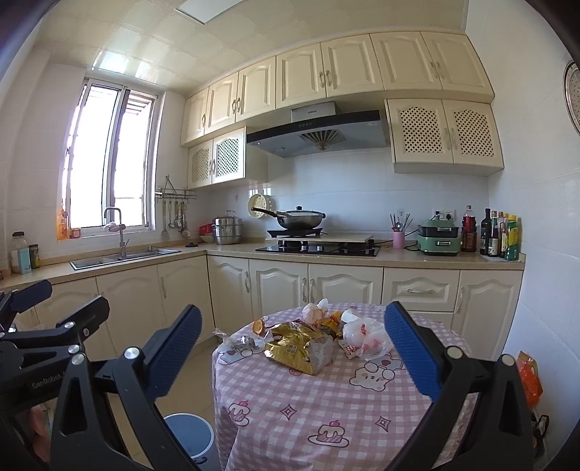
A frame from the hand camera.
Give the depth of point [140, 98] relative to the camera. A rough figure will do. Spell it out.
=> One hundred forty-seven centimetres.
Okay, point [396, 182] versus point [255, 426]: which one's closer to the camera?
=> Point [255, 426].
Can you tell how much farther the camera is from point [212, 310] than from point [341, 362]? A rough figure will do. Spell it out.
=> One hundred twenty-two centimetres.
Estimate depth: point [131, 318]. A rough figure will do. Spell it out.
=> One hundred one centimetres.
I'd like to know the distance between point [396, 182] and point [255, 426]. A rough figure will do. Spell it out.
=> One hundred sixty-four centimetres.
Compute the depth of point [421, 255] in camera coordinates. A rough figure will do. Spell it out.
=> One hundred nine centimetres.
